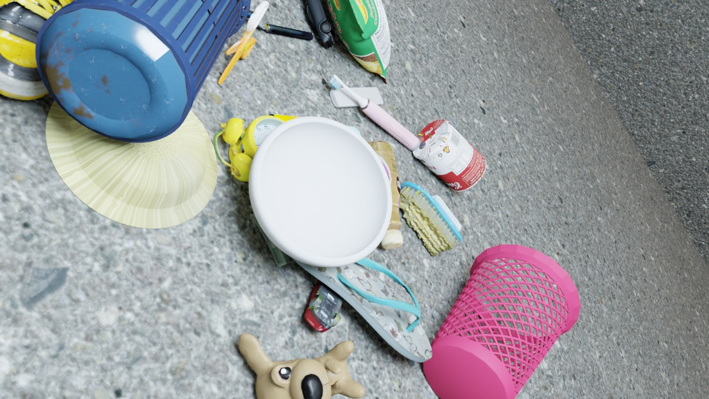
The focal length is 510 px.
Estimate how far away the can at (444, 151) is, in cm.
95.4
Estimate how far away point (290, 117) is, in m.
0.759
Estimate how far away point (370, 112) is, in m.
0.860
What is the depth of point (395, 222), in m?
0.753
